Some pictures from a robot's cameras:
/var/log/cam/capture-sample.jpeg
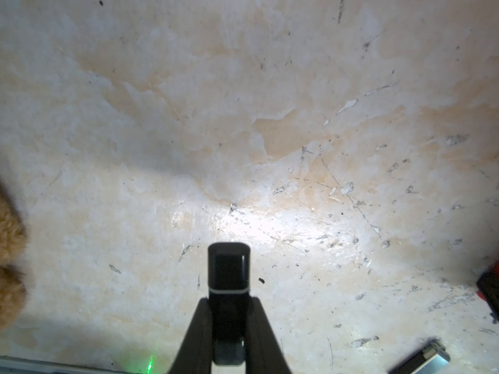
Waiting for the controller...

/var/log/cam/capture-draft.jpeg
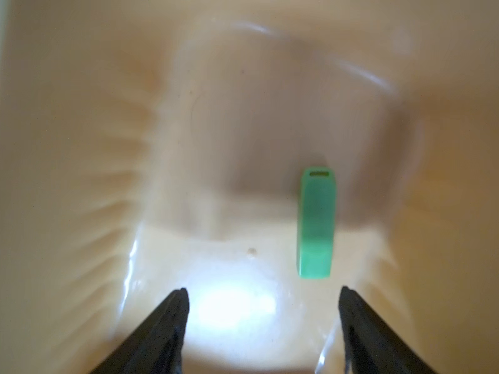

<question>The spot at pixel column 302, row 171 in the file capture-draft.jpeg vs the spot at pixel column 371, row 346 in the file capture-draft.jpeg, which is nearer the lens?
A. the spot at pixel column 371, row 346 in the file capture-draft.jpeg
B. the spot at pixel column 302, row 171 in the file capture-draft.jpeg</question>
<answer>A. the spot at pixel column 371, row 346 in the file capture-draft.jpeg</answer>
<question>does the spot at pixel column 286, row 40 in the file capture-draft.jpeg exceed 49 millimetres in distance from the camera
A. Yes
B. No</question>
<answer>A. Yes</answer>
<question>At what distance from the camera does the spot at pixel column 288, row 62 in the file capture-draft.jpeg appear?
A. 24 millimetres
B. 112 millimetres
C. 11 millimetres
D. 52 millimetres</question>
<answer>B. 112 millimetres</answer>
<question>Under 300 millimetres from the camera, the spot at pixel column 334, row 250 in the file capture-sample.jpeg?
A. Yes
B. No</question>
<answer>A. Yes</answer>
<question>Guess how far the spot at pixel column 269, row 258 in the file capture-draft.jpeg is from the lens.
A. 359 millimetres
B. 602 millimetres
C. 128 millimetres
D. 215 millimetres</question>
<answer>C. 128 millimetres</answer>
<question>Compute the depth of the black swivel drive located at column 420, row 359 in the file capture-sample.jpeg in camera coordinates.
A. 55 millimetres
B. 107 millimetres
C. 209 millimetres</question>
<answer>C. 209 millimetres</answer>
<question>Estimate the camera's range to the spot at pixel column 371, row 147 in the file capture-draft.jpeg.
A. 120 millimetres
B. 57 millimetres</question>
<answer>A. 120 millimetres</answer>
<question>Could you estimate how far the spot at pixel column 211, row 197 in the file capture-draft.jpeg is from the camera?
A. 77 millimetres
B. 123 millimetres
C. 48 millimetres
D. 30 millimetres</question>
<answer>B. 123 millimetres</answer>
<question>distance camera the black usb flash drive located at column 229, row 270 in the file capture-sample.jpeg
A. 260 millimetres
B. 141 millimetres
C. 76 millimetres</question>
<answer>C. 76 millimetres</answer>
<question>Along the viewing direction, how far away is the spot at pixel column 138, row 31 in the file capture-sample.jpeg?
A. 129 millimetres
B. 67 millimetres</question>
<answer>A. 129 millimetres</answer>
